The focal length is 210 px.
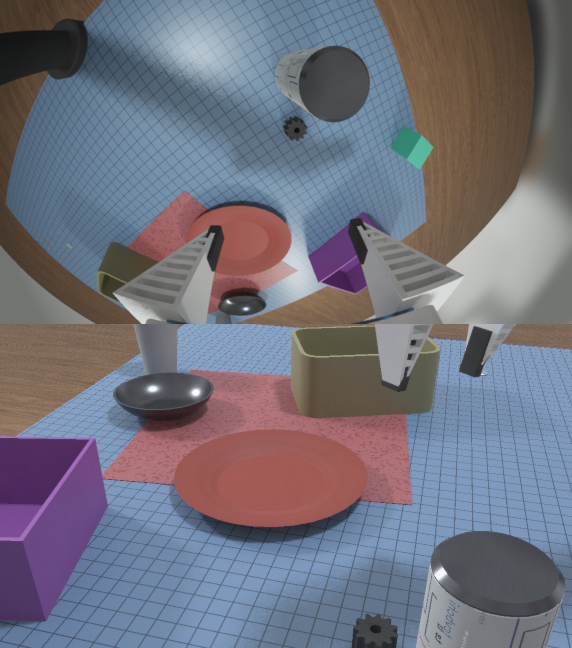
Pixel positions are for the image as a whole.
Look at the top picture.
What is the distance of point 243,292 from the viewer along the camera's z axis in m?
0.433

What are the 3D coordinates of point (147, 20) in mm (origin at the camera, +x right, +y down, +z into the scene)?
(-177, -179, 187)

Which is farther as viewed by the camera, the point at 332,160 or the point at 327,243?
the point at 327,243

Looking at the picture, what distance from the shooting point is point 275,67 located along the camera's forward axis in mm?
256

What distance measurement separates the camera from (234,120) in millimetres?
275

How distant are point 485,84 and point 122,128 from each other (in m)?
2.613

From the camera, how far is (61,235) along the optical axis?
278mm

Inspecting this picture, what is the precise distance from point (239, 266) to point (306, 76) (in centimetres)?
38.6

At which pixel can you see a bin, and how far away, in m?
(338,258), 0.381 m

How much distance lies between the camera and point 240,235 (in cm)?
36.3

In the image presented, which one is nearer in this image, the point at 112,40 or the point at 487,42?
the point at 112,40

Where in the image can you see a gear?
[294,125]

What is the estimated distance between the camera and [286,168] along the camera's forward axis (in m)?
0.326

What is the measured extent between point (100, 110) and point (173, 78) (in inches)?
5.09

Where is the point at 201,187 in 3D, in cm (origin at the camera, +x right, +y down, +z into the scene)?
(-13.1, 4.0, 30.9)

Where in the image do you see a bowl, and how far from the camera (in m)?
(242, 304), 0.482 m

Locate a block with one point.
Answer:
[412,146]

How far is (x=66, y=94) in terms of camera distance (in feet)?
0.610

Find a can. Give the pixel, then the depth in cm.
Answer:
(324, 82), 15.7 cm

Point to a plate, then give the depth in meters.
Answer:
[246, 239], 0.369 meters

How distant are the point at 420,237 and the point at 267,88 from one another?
2701 millimetres

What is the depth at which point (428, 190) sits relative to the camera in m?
1.742

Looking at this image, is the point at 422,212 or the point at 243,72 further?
the point at 422,212
